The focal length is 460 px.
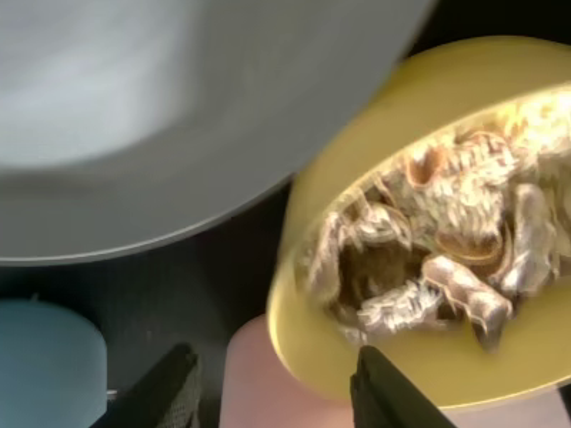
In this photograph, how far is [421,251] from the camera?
0.521 ft

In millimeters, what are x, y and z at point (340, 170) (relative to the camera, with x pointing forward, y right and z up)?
(97, 11, 9)

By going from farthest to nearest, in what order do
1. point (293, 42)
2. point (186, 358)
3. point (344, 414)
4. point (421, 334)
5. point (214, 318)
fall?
point (214, 318) → point (421, 334) → point (344, 414) → point (293, 42) → point (186, 358)

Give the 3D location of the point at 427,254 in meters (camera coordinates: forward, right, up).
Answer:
(0.159, 0.048, -0.014)

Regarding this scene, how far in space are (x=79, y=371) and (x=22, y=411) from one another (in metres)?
0.025

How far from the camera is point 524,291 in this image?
16.3 centimetres

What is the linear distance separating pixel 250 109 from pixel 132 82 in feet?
0.101

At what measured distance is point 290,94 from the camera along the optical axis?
11.0cm

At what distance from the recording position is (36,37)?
0.105m

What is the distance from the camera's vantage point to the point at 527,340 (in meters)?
0.156

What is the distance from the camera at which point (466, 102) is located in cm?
8.7

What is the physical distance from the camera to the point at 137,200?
12.6cm

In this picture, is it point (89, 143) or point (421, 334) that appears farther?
point (421, 334)

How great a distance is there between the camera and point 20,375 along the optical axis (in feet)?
0.470

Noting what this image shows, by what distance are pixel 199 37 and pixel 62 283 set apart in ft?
0.346

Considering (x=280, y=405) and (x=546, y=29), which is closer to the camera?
(x=546, y=29)

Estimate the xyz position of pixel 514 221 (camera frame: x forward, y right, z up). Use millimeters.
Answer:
(159, 78, -3)

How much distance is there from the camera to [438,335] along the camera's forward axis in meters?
0.163

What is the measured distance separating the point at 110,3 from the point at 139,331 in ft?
0.433

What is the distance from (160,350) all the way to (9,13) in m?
0.145

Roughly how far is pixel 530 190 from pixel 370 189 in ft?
0.181

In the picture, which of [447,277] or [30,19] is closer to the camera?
[30,19]

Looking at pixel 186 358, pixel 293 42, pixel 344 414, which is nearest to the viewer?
pixel 186 358
